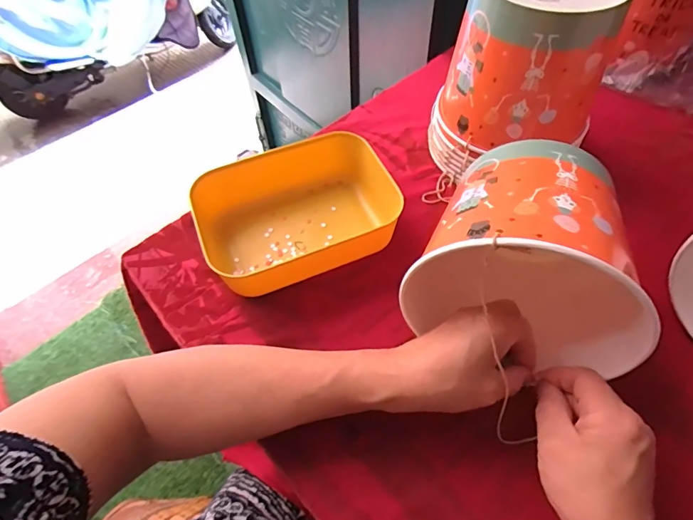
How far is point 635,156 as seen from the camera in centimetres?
49.5

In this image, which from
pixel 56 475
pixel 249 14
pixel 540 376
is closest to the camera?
pixel 56 475

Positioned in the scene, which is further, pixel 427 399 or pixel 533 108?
pixel 533 108

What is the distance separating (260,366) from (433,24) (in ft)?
1.82

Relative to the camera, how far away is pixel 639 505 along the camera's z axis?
24.6cm

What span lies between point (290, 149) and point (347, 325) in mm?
194

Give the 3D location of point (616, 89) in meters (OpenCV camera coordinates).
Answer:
(0.360, -0.227, 0.557)

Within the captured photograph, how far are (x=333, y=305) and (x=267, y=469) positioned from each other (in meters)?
0.30

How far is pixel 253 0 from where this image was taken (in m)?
1.06

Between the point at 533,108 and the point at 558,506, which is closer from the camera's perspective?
the point at 558,506

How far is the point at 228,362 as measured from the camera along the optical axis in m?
0.31

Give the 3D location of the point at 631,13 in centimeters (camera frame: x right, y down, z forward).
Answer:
(33.8, -29.1, 49.5)

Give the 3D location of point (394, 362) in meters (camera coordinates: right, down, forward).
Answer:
(0.035, 0.075, 0.303)

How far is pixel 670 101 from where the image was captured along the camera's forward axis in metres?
0.54

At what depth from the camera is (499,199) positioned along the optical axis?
11.29 inches

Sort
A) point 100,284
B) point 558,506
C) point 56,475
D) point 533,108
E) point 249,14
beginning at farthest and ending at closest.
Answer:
point 100,284
point 249,14
point 533,108
point 558,506
point 56,475

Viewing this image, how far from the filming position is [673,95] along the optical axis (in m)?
0.54

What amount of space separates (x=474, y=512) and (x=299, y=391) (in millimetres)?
156

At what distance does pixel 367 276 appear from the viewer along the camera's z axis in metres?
0.42

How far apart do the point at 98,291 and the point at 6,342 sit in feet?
1.01

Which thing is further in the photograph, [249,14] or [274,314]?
[249,14]

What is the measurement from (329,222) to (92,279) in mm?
1350

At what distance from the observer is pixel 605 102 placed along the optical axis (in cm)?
54.8
